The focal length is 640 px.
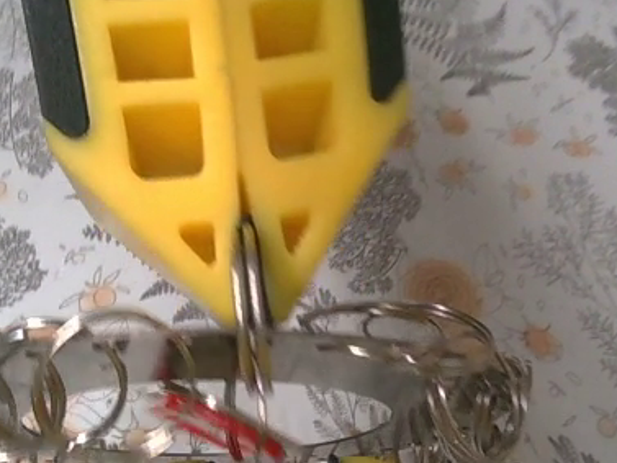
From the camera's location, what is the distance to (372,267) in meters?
0.328

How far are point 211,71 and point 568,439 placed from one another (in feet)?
0.922

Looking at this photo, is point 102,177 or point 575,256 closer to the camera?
point 102,177

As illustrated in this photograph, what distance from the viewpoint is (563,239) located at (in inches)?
14.18

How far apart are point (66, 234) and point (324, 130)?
0.791ft

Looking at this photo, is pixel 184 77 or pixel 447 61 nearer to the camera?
pixel 184 77

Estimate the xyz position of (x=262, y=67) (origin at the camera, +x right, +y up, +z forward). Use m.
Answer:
(-0.006, 0.022, 0.088)

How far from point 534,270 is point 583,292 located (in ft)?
0.091

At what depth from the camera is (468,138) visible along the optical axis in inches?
15.12

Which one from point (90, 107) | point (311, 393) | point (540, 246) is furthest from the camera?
point (540, 246)

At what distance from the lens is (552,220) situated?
365 mm

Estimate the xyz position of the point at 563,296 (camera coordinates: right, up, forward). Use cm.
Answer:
(13.3, -3.4, 34.1)

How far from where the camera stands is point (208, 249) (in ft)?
0.304

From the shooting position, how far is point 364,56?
0.091 metres

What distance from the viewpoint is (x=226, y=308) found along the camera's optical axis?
0.297ft

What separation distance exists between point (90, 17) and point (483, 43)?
386 mm

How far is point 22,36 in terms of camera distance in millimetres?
359

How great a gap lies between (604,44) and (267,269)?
1.431 ft

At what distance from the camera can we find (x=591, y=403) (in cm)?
31.4

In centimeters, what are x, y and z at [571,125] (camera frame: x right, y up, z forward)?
(16.2, 6.6, 40.6)

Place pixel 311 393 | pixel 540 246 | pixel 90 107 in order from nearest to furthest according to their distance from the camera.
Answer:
pixel 90 107 < pixel 311 393 < pixel 540 246

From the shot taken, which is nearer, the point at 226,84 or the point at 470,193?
the point at 226,84

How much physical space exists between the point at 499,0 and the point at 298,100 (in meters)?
0.411
